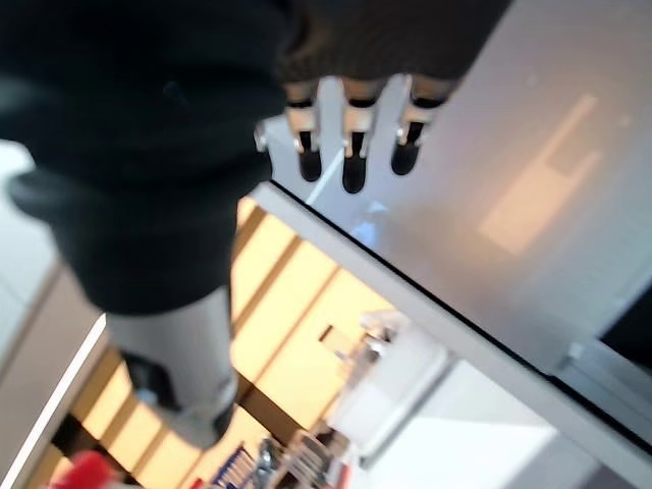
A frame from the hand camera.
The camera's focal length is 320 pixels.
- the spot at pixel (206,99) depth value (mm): 48
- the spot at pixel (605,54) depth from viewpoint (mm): 285
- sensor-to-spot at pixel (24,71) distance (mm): 39
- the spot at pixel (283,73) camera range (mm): 66
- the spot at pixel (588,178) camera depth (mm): 304
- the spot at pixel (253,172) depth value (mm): 62
